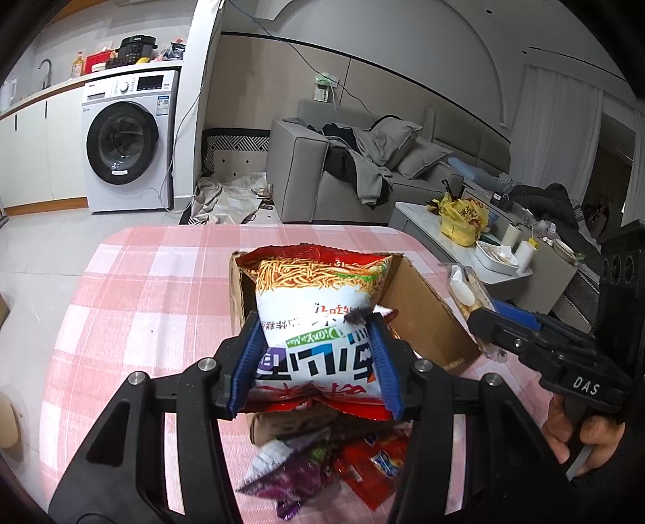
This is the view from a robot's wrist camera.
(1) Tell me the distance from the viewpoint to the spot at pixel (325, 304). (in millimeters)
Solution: 97 millimeters.
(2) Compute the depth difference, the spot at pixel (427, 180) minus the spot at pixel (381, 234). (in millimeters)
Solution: 1644 millimeters.
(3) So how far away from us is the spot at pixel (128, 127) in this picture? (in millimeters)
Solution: 1149 millimeters.
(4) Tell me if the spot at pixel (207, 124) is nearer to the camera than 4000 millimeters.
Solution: Yes.
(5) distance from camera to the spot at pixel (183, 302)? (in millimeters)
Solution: 375 millimeters.
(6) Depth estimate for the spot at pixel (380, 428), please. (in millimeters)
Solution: 217 millimeters.
